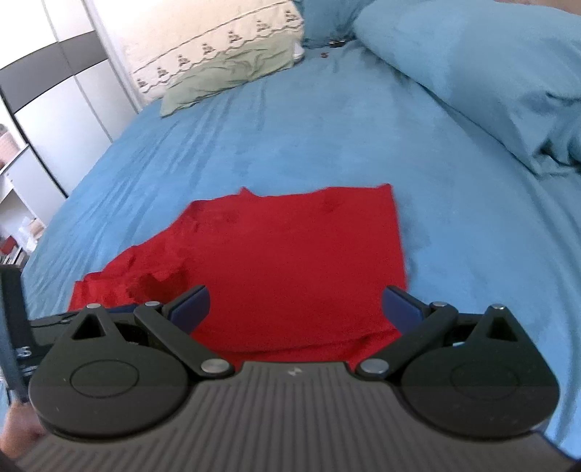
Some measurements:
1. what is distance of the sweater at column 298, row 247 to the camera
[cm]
29.2
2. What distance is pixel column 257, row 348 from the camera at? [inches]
8.9
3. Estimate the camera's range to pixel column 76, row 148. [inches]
35.3
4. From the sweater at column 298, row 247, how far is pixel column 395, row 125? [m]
0.287
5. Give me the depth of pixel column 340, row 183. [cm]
35.6
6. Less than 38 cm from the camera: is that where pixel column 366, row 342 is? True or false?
True
